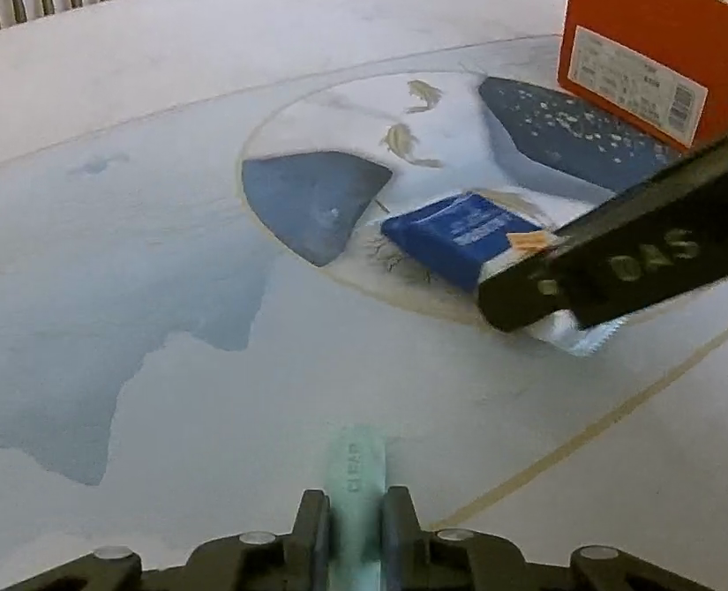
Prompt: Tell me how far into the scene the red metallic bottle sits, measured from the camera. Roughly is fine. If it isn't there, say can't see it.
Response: can't see it

Prompt: how far away is the spot at pixel (108,157) from the camera in this shot
Roughly is fine.
Response: From where the picture was taken, the spot at pixel (108,157) is about 0.32 meters away.

Prompt: Where in the image do you see an orange box, and how far from the camera (in meters)? If it isn't there, say can't see it.
Response: (651,33), 0.34 meters

Prompt: how far between the spot at pixel (370,78) and the spot at pixel (202,268)
Roughly is fine.
Response: Straight-line distance, the spot at pixel (370,78) to the spot at pixel (202,268): 0.21 meters.

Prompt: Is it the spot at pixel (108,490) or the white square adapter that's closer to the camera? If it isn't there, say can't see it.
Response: can't see it

